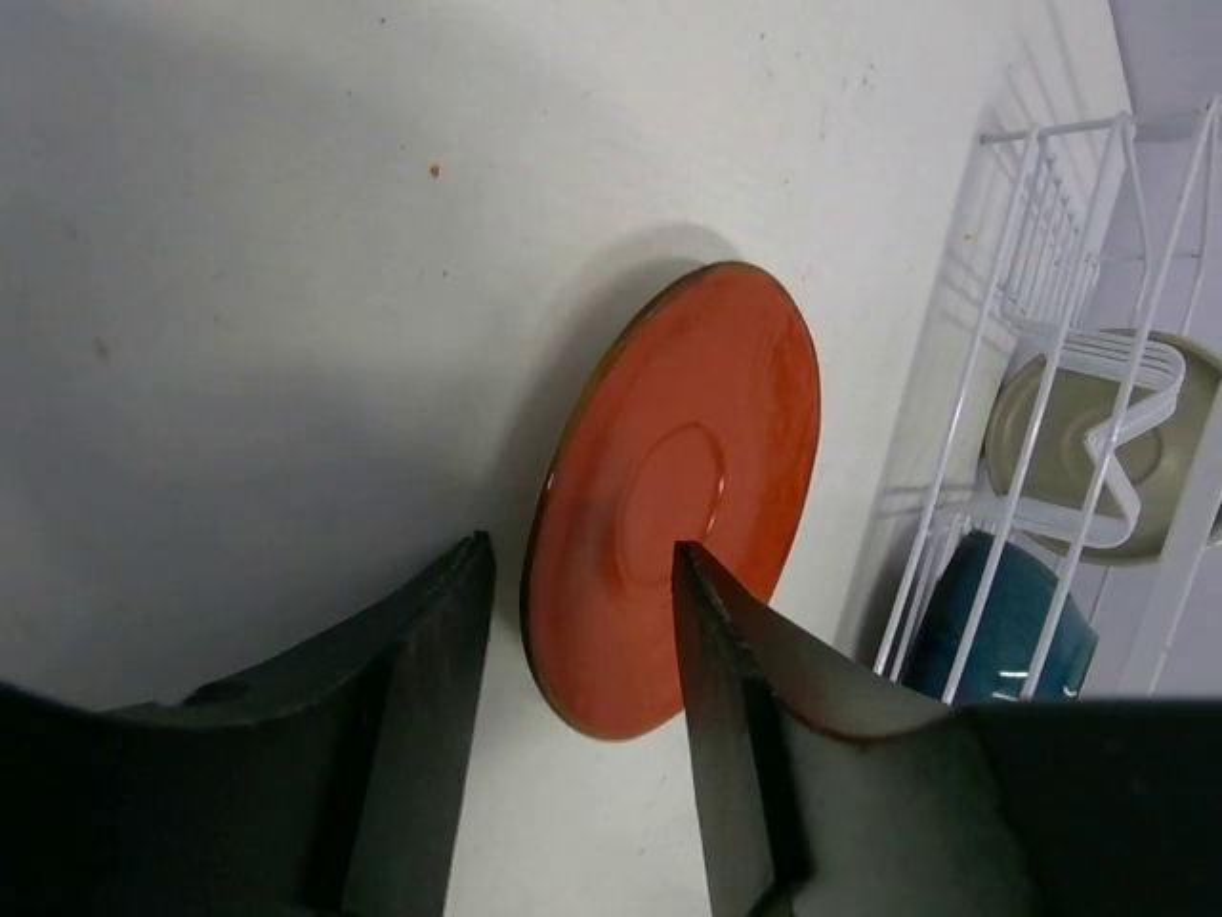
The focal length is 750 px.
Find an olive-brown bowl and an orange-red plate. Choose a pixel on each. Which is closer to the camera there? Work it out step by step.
Olive-brown bowl: pixel (1070, 430), depth ≈ 45.3 cm
Orange-red plate: pixel (676, 480), depth ≈ 18.6 cm
Depths: 18.6 < 45.3
Closer: orange-red plate
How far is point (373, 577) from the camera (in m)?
0.13
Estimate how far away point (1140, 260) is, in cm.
64.1
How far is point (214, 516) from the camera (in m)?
0.11
